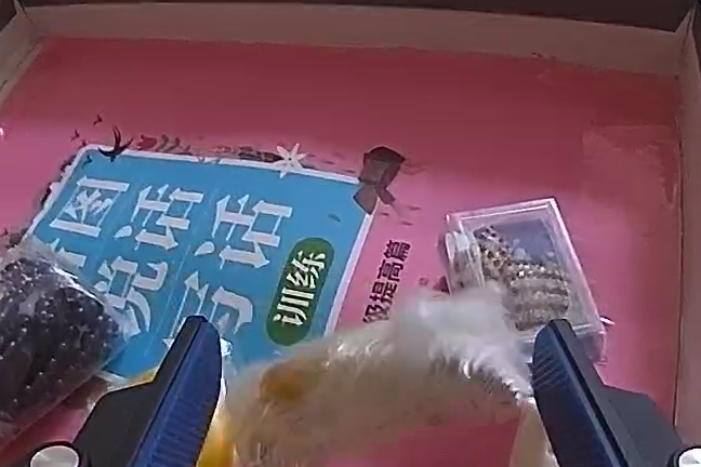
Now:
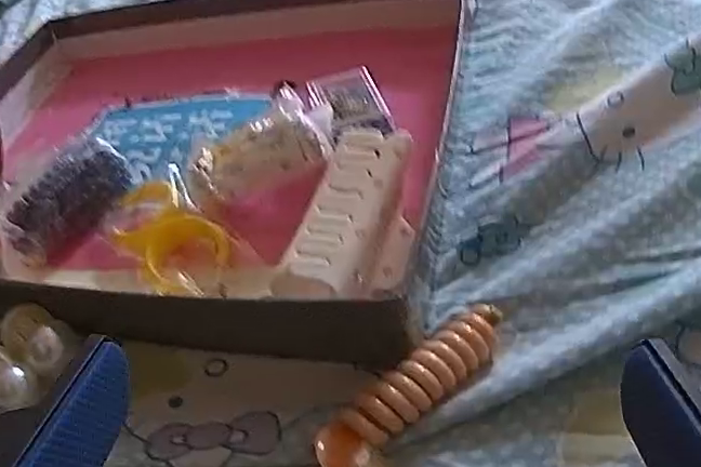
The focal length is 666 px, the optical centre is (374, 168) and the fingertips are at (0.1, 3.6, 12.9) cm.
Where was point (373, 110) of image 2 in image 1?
[572, 295]
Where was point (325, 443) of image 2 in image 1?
out of view
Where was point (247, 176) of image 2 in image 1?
[352, 432]
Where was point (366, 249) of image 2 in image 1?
out of view
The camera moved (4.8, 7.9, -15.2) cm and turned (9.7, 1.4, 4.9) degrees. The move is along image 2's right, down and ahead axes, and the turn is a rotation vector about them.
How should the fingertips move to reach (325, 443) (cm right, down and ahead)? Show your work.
In image 1: out of view, so can't triangulate
Estimated depth ~ 18.6 cm
Right of the camera ~ -1.5 cm
Down from the camera ~ 8.2 cm
Offset = (right, down, depth) - fingertips = (-1.5, 8.2, 18.6) - (0.1, 3.6, 12.9) = (-1.6, 4.6, 5.7) cm
Is that point where the fingertips would close? no
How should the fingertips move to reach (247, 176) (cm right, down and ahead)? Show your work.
In image 1: (352, 432)
Lens distortion: significant, but it mostly cancels in the depth
With the camera's turn undone = (352, 432) rotated by (-9.7, -1.4, -4.9) degrees = (363, 575)
Disparity in y = 575 - 176 = 399 px
Pixels from centre = 575 - 168 = 407 px
Depth = (focal length * move down - pixels from centre * move ahead) / disparity = (666 * 7.9 - 407 * (-15.2)) / 399 = (5261.4 - (-6186.4)) / 399 = 11447.8 / 399 = 28.7 cm
Right of the camera = (x - centre x) * depth / focal length = (247 - 374) * 28.7 / 666 = -5.5 cm
Down from the camera = (y - centre y) * depth / focal length = (176 - 168) * 28.7 / 666 = 0.3 cm
Offset = (right, down, depth) - fingertips = (-5.5, 0.3, 28.7) - (0.1, 3.6, 12.9) = (-5.6, -3.3, 15.8) cm
Is that point where the fingertips would close? no
